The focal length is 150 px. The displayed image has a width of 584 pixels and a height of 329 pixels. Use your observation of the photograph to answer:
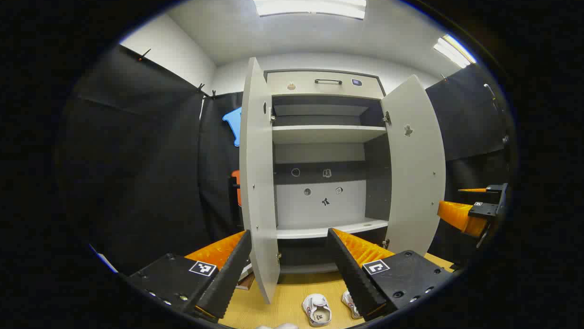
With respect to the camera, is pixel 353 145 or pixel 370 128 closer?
pixel 370 128

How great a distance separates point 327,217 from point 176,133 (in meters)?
1.02

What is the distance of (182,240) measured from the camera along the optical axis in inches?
23.85

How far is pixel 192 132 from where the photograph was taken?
816 millimetres

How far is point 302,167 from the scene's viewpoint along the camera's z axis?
2.514 ft

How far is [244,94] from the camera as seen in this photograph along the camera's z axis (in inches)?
10.15

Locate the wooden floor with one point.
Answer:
(284, 301)

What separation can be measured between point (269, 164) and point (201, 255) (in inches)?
14.89

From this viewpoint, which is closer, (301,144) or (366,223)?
(366,223)

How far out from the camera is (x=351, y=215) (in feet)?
2.46

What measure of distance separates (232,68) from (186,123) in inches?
44.68

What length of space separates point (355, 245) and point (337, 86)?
62.5 centimetres

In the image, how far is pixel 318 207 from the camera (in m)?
0.75

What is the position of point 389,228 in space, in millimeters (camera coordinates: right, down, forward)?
(390, 291, 461)

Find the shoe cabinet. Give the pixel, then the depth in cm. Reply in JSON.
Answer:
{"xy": [324, 135], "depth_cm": 60.8}

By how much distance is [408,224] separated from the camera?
36.0 cm

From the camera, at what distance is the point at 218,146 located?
93.9 cm

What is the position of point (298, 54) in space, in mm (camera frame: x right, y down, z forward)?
(69, -1447, 1316)

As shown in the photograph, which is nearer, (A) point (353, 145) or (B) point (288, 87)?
(B) point (288, 87)
